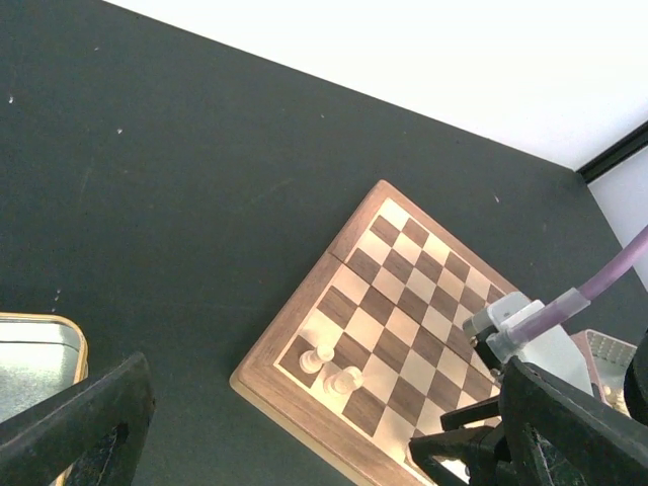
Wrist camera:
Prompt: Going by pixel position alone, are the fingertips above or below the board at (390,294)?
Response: below

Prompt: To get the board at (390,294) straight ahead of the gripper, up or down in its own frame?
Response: down

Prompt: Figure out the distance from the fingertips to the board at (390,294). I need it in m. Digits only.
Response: 0.286

